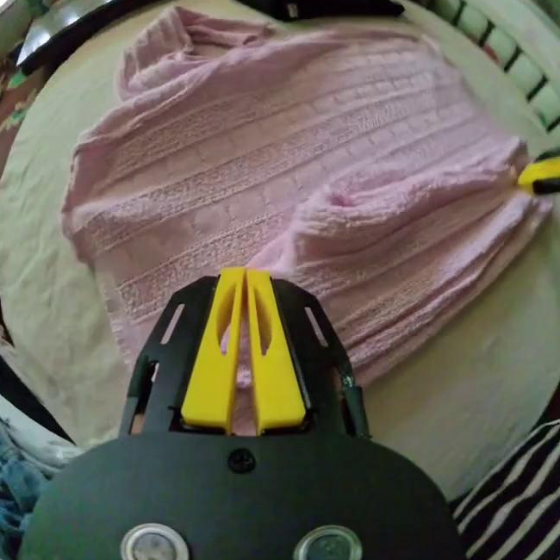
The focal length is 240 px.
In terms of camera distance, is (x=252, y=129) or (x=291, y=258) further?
(x=252, y=129)

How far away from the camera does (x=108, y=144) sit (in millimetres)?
166

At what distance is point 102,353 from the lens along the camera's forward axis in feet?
0.56

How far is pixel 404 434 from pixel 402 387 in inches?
2.02

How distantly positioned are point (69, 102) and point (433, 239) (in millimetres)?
479

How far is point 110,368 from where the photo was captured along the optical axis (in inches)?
6.75

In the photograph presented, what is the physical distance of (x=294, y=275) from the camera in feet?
0.53

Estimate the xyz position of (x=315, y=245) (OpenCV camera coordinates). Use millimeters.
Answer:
(24, -22, 159)

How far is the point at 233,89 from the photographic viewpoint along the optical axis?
19.3 centimetres

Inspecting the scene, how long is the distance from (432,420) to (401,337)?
113 millimetres

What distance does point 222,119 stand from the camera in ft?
0.64

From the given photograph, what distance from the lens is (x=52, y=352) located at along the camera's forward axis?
16.5 cm

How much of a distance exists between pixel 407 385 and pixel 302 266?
147mm

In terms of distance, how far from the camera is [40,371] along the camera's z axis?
0.526 ft

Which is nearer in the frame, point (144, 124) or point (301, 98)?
point (144, 124)

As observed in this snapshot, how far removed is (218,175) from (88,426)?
0.27 metres

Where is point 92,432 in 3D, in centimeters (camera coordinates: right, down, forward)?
(-17.6, 15.3, 16.1)

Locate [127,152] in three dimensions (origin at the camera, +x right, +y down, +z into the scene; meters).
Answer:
(-0.136, -0.117, 0.173)

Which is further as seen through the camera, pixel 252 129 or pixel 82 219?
pixel 252 129

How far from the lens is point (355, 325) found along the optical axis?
168 mm

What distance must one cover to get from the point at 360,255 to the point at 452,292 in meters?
0.09
